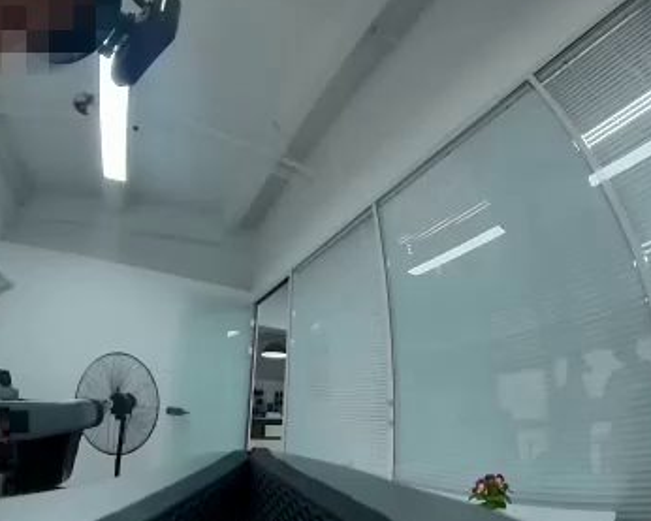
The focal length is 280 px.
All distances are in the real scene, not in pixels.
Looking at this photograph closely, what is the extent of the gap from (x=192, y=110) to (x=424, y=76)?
6.045ft

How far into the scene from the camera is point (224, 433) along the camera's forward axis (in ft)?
8.060

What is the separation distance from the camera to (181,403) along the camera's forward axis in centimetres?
234.3

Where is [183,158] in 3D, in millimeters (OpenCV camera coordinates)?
(-1415, -1111, 2692)

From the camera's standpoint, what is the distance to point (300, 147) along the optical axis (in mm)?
2903

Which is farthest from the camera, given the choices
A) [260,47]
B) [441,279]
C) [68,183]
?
[68,183]

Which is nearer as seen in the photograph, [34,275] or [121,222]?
[34,275]

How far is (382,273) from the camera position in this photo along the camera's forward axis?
1.657m

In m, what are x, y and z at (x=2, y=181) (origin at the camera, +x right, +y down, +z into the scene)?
(-3.265, -1.046, 1.812)

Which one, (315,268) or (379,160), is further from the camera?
(315,268)

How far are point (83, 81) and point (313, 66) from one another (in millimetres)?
1817

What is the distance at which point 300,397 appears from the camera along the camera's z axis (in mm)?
1982

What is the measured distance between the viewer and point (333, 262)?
2.149 m

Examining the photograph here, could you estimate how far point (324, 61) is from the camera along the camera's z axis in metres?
1.999

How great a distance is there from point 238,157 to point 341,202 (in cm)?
131.9

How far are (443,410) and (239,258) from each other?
2.999 m

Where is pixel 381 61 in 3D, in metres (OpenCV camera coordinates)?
(0.508, -1.612, 2.195)

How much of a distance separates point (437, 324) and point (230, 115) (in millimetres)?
2344

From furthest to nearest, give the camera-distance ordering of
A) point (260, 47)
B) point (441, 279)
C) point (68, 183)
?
1. point (68, 183)
2. point (260, 47)
3. point (441, 279)

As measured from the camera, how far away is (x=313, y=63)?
201.6cm

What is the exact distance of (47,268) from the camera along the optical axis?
2122 millimetres

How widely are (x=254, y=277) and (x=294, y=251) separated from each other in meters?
1.010

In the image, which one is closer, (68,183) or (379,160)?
(379,160)
